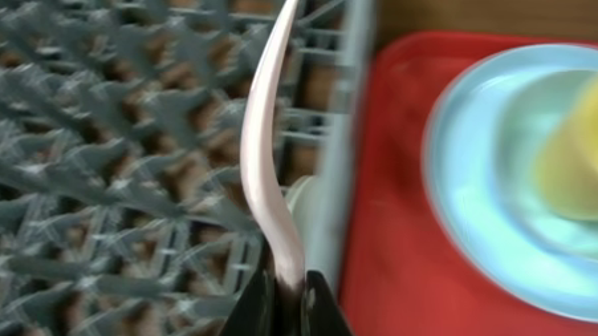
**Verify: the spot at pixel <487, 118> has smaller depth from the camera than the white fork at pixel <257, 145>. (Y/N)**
N.

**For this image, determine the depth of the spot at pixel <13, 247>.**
~31.2 cm.

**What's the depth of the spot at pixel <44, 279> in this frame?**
~30.5 cm.

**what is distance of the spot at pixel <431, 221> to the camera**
~29.9 cm.

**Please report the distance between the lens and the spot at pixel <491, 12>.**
~34.6 cm.

